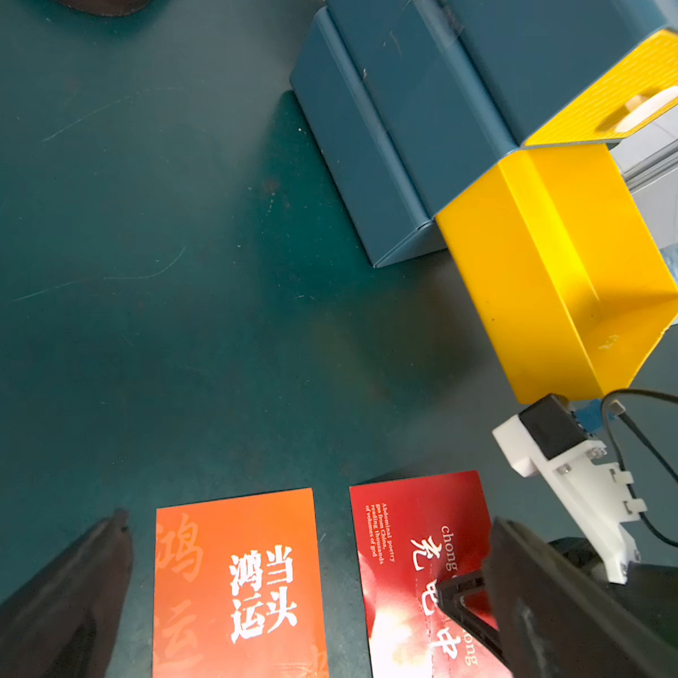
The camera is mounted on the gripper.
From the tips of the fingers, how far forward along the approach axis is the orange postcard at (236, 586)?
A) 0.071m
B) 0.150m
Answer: A)
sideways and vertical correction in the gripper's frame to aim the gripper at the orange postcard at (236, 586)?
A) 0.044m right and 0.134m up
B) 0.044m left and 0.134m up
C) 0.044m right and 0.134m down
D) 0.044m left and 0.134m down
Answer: D)
